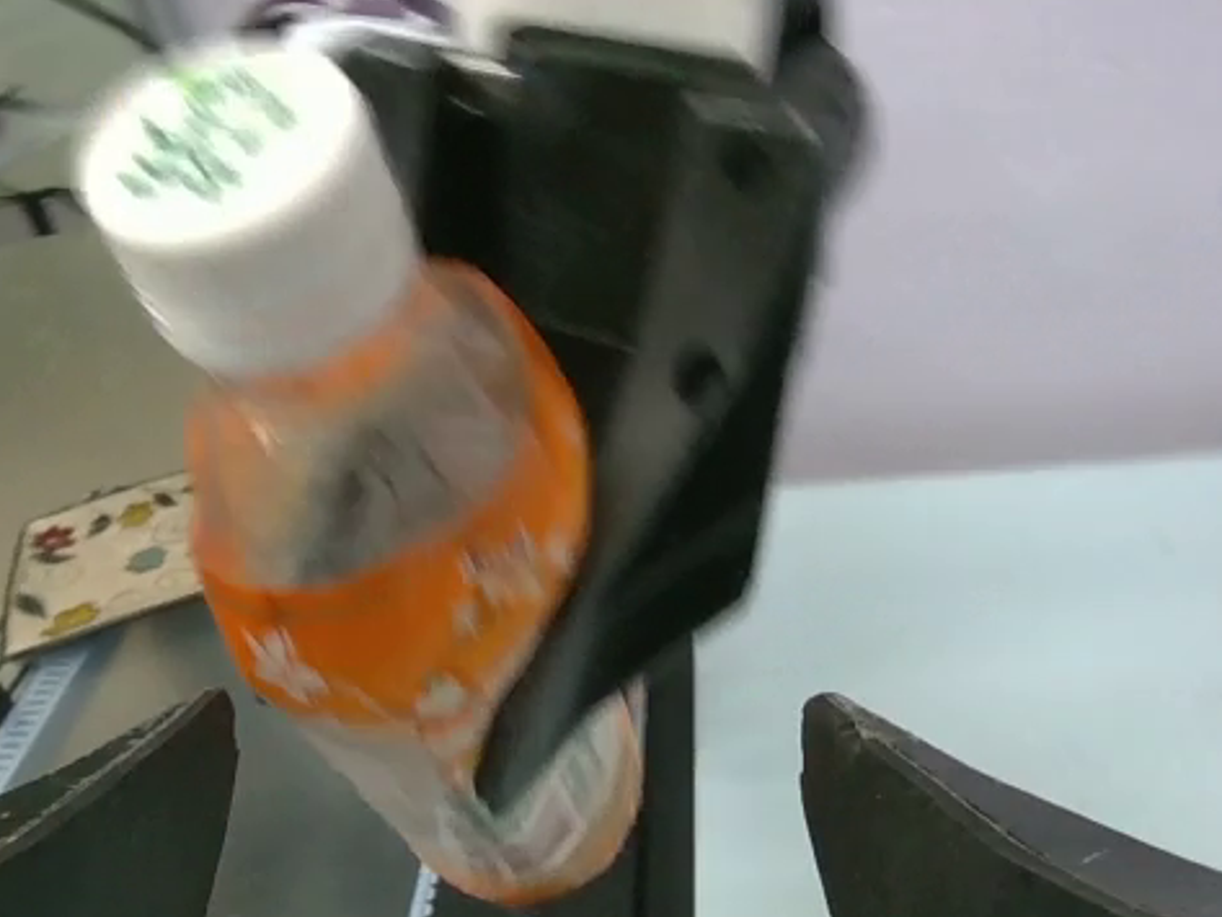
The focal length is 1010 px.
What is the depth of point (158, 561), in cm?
90.1
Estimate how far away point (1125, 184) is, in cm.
70.1
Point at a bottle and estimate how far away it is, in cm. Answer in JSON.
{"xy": [391, 448], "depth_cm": 12.6}
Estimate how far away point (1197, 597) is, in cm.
66.0
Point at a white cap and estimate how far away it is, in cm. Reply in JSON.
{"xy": [236, 182], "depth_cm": 9.8}
